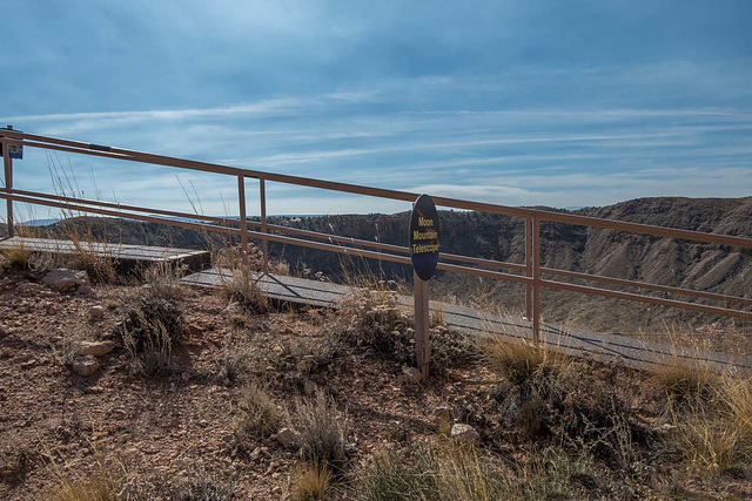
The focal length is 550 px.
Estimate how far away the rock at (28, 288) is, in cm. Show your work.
Endpoints: (15, 289), (45, 290)
Physical size ≈ 31.0 cm
Size in pixels = √((45 − 15)² + (290 − 289)²) = 30 px
Distance from the camera = focal length × physical size ÷ size in pixels = 550 × 31.0 ÷ 30 = 568.3 cm
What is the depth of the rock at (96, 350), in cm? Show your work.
Endpoints: (78, 349), (113, 348)
Physical size ≈ 29.3 cm
Size in pixels = √((113 − 78)² + (349 − 348)²) = 35 px
Distance from the camera = focal length × physical size ÷ size in pixels = 550 × 29.3 ÷ 35 = 460.4 cm
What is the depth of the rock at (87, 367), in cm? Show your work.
Endpoints: (72, 366), (99, 366)
Physical size ≈ 21.7 cm
Size in pixels = 99 − 72 = 27 px
Distance from the camera = focal length × physical size ÷ size in pixels = 550 × 21.7 ÷ 27 = 442.0 cm
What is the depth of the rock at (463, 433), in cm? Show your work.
Endpoints: (450, 430), (480, 436)
Physical size ≈ 21.4 cm
Size in pixels = √((480 − 450)² + (436 − 430)²) = 31 px
Distance from the camera = focal length × physical size ÷ size in pixels = 550 × 21.4 ÷ 31 = 379.7 cm
